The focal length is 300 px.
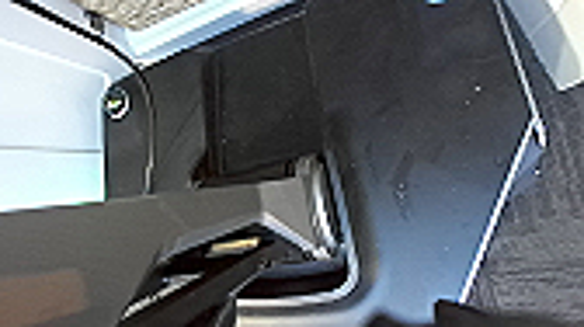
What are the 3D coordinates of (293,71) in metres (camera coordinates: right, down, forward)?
(0.016, -0.151, 0.483)

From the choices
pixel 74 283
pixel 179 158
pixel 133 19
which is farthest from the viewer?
pixel 133 19

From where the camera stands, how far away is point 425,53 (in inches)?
14.98

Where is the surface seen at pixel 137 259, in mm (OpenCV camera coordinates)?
(-63, 40, 129)

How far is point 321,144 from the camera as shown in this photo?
0.437m

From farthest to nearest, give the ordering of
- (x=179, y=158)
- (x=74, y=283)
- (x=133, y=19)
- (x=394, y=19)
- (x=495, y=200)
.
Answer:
1. (x=133, y=19)
2. (x=179, y=158)
3. (x=394, y=19)
4. (x=495, y=200)
5. (x=74, y=283)

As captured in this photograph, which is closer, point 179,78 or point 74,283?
point 74,283

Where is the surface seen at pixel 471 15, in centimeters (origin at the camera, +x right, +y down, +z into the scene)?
(22.7, -18.3, 36.6)

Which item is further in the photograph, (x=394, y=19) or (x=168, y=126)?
(x=168, y=126)

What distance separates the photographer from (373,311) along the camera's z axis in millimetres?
363

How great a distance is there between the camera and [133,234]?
131 millimetres

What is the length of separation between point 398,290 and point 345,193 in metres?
0.129

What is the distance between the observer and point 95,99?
0.667 metres

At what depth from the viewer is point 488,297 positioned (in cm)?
61.4

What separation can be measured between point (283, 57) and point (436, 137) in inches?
10.59

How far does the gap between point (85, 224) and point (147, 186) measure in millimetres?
430

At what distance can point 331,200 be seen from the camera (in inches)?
13.99

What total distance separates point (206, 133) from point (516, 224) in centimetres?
61.5

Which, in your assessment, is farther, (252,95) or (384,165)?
(252,95)

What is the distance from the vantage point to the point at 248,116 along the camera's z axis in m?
0.496

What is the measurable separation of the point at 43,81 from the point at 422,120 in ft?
2.185

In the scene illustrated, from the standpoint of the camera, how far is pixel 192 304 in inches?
6.43

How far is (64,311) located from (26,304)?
0.012 metres
